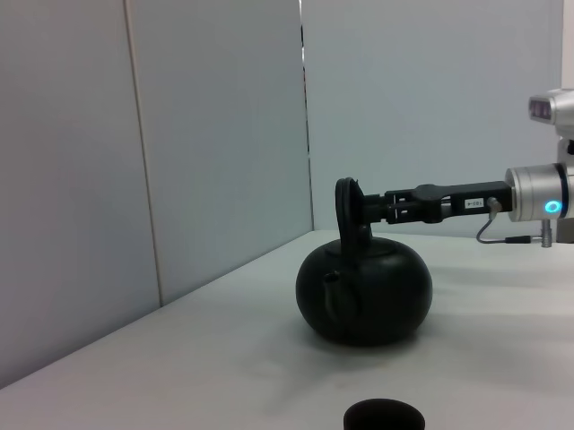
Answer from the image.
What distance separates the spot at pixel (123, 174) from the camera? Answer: ~610 mm
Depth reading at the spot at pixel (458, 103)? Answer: ~844 mm
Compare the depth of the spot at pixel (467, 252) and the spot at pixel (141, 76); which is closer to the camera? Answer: the spot at pixel (141, 76)
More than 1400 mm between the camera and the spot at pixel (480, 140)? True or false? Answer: false
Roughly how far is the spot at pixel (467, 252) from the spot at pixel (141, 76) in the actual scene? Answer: ~509 mm
